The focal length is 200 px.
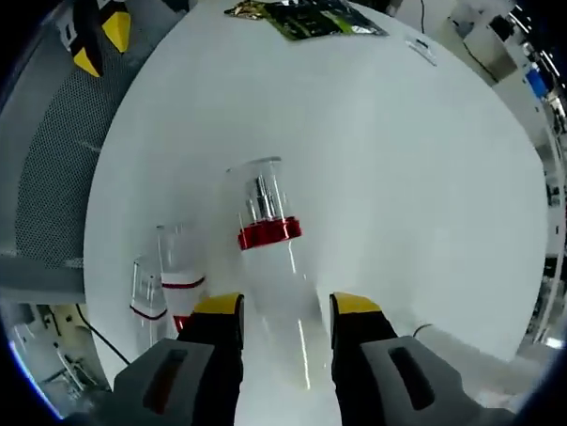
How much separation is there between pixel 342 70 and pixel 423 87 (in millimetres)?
113

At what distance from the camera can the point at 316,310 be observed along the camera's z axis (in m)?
0.140

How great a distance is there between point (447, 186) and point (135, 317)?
0.308 metres

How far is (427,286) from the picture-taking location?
145 millimetres

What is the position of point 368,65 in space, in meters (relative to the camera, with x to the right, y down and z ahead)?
(0.093, -0.162, 0.159)

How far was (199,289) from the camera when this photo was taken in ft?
0.396

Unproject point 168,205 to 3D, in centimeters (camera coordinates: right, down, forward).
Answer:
(-9.3, -0.6, 14.1)

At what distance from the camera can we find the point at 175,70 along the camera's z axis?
150 mm

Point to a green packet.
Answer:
(313, 15)

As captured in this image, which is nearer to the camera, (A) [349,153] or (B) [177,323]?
(B) [177,323]

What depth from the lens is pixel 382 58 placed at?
6.34 inches

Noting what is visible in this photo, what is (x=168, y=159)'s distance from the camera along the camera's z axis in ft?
0.471

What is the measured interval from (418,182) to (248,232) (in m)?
0.154

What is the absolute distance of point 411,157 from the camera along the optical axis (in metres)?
0.152

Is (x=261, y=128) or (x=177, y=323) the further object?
(x=261, y=128)

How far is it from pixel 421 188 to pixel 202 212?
0.622 feet

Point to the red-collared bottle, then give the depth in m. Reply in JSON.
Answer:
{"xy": [270, 255], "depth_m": 0.105}

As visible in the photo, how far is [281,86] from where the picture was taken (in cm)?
15.2
